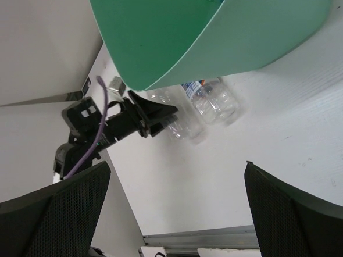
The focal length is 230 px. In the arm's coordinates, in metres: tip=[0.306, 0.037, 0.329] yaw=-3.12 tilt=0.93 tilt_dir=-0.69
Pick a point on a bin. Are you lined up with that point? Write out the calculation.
Bin: at (232, 37)
Spot straight below the gripper: (325, 105)
Offset right in the picture ≈ -0.039 m
Offset up in the picture ≈ 0.086 m
Picture right, in the arm's axes = (cos(yaw), sin(yaw)) = (cos(-3.12), sin(-3.12)) = (-1.000, -0.022)
Picture up, in the arm's axes = (-sin(yaw), cos(yaw)) = (0.022, -1.000)
Move = offset right * picture right + offset up * picture up = -0.039 * (-1.000, -0.022) + 0.086 * (0.022, -1.000) = (0.041, -0.085) m
Goal = tip + move = (0.306, 0.037) + (0.041, -0.085) = (0.347, -0.048) m
Length of the move = sqrt(0.041^2 + (-0.085)^2) = 0.094 m
Lined up (within 0.02 m)? 0.094 >= 0.02, so no
